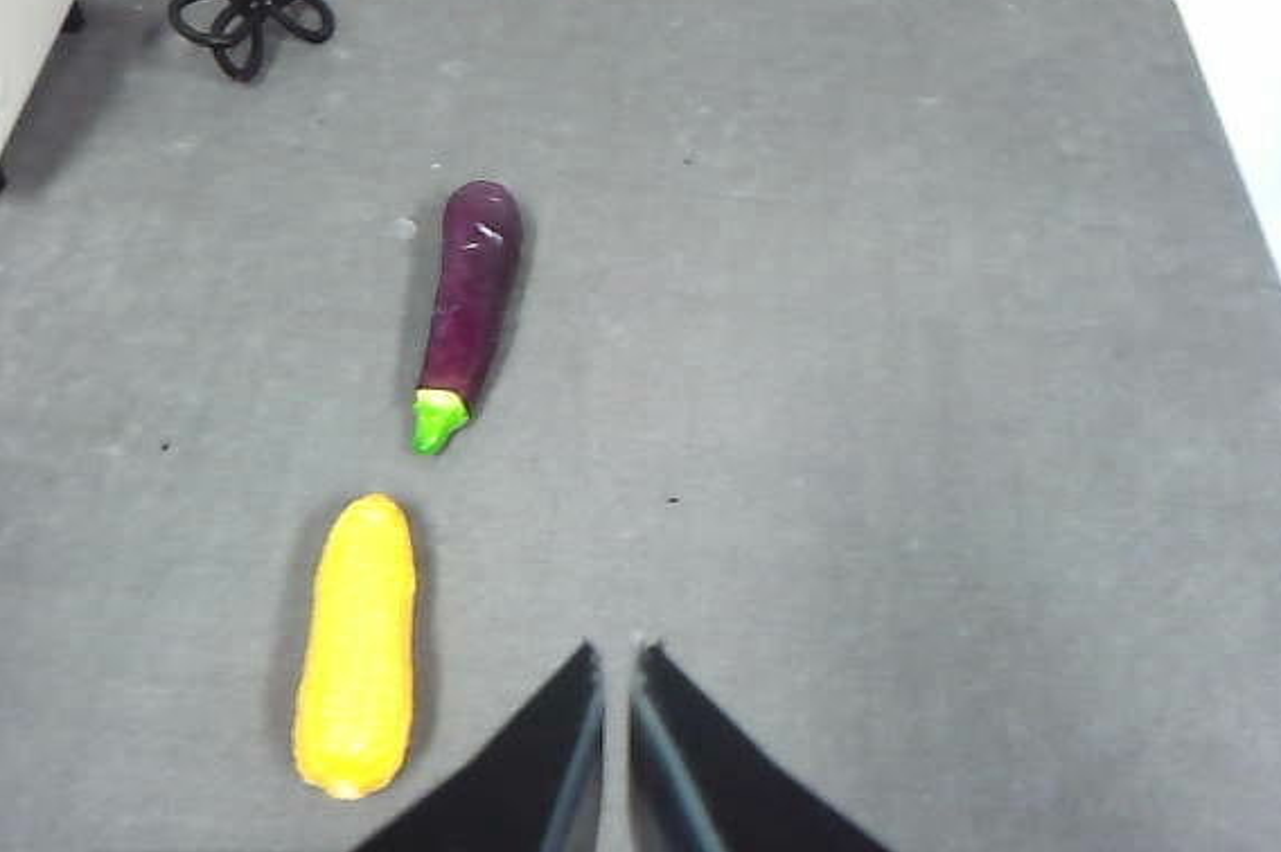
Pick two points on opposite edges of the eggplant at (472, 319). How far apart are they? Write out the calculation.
Actual span ≈ 3.4 cm
Endpoints: (435, 313), (501, 324)
Span in the image = √((501 − 435)² + (324 − 313)²) = 67 px
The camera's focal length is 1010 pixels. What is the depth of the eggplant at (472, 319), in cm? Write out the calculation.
Distance = focal length × actual span / span in the image = 1010 × 3.4 / 67 = 51.3 cm
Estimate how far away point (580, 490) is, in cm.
50.5
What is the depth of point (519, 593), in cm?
47.2
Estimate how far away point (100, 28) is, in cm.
62.7
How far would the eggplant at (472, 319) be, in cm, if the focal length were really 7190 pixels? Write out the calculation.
Distance = focal length × actual span / span in the image = 7190 × 3.4 / 67 = 364.9 cm
